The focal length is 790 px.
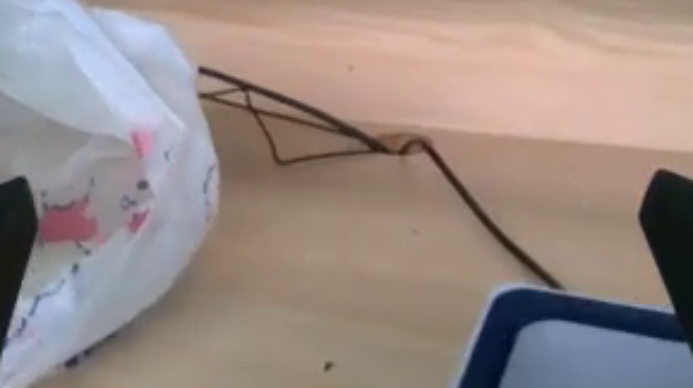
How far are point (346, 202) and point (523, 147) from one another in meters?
0.15

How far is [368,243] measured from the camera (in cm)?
44.6

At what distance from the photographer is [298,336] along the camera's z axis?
1.183 ft

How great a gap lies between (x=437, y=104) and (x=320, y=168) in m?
0.12

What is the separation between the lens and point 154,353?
13.71 inches

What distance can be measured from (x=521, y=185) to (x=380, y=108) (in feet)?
0.49

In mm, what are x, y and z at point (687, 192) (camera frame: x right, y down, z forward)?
(47, 0, 114)

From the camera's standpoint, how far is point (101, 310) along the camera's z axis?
330 mm

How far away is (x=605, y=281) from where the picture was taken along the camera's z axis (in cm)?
40.3

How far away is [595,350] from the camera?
24.2 cm

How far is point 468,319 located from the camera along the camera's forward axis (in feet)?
1.22

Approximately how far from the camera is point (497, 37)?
0.57 meters

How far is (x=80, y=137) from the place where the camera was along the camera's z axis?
0.47 meters

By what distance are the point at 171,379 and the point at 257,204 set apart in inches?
7.09

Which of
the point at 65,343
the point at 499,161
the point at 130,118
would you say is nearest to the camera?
the point at 65,343

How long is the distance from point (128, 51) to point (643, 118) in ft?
1.14

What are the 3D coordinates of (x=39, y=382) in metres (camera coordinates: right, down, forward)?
(-0.133, 0.082, 0.329)

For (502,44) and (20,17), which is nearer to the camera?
(20,17)

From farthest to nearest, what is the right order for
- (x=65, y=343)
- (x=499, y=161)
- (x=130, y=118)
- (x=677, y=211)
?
1. (x=499, y=161)
2. (x=130, y=118)
3. (x=65, y=343)
4. (x=677, y=211)

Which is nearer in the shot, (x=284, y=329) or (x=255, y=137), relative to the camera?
(x=284, y=329)

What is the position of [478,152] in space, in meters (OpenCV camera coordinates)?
(0.092, -0.029, 0.566)

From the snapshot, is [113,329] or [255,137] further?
[255,137]

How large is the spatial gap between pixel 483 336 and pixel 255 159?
338 mm
